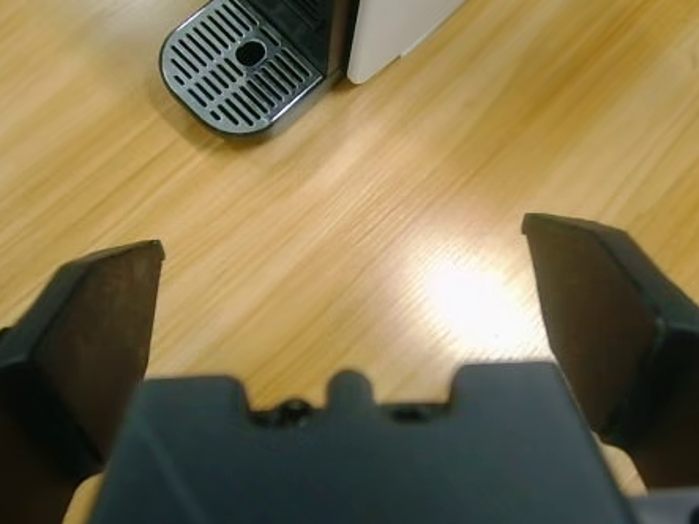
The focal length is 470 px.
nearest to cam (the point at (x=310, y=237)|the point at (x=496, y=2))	the point at (x=310, y=237)
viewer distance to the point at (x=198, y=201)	0.293 m
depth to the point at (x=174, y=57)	0.287 m
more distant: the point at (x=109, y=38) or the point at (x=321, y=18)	the point at (x=109, y=38)
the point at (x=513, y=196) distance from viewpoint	0.323 m
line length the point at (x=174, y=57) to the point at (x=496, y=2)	0.234 m
